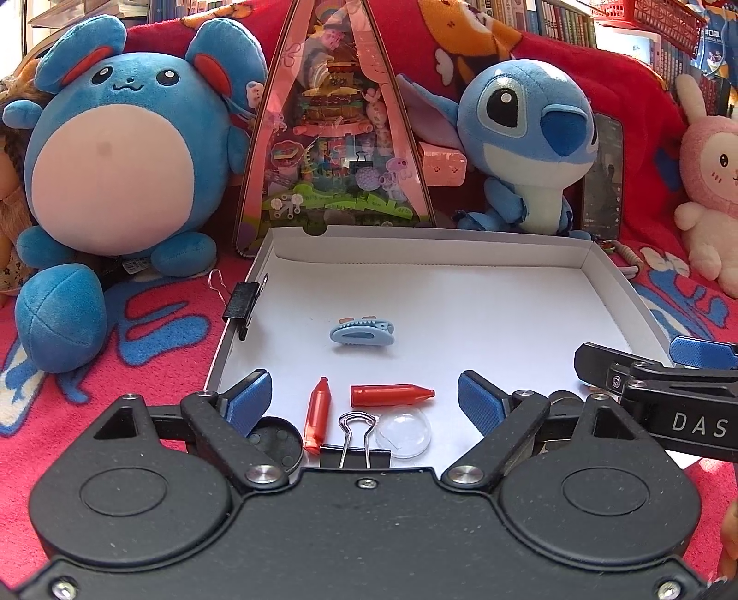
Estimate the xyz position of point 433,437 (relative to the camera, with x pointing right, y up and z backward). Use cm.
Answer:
(3.6, -8.0, -17.2)

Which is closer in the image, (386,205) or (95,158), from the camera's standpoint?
(95,158)

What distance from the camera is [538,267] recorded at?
294 millimetres

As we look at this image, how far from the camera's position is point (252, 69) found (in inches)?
8.72

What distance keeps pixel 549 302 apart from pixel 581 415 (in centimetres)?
20.4

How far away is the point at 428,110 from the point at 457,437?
0.276 meters

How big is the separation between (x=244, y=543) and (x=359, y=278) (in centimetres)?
23.9

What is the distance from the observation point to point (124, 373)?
0.186 meters

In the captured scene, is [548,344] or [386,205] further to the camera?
[386,205]

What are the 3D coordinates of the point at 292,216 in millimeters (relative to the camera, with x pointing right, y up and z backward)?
(-63, 63, -284)

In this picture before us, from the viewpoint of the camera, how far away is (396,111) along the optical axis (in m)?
0.224

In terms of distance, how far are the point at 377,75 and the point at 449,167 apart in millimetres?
111

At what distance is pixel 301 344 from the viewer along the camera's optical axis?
0.218m

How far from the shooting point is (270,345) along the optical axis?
0.706 feet

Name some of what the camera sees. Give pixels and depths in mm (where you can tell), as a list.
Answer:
- blue hair clip (362,333): 212 mm
- black binder clip (242,303): 198 mm
- white shallow box (614,286): 249 mm
- pink triangular toy case (337,139): 257 mm
- dark round lid (277,441): 162 mm
- clear dome (404,434)

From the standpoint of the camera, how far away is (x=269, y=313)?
0.236 meters

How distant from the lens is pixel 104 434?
6.7 cm

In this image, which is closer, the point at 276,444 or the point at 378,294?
the point at 276,444
